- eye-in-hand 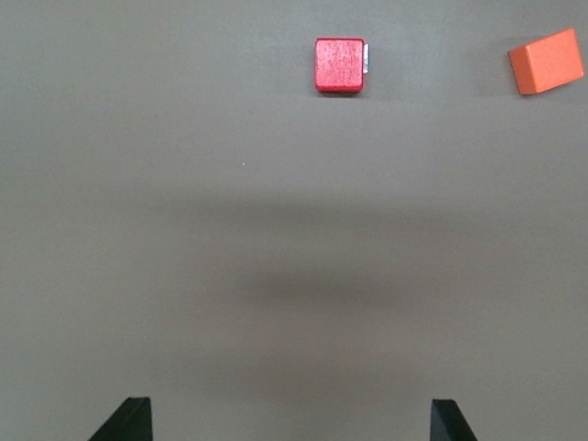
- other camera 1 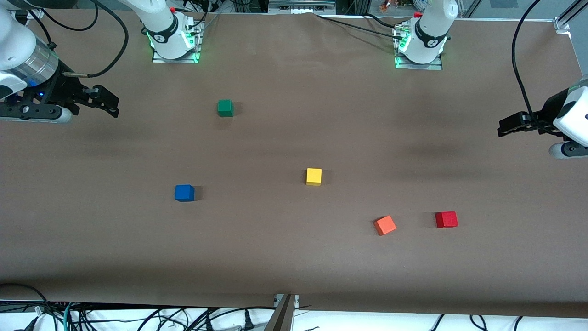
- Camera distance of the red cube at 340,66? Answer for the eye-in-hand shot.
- It's roughly 19.1 inches from the lens.
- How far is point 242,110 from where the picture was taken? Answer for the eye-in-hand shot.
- Its depth is about 21.5 inches.
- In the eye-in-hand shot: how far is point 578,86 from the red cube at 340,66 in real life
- They're about 10.5 inches apart.
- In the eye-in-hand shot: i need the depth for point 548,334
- Close to 22.4 inches.
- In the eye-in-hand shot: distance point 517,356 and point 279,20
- ~19.5 inches
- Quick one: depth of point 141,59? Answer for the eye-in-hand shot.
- It's 21.4 inches away.
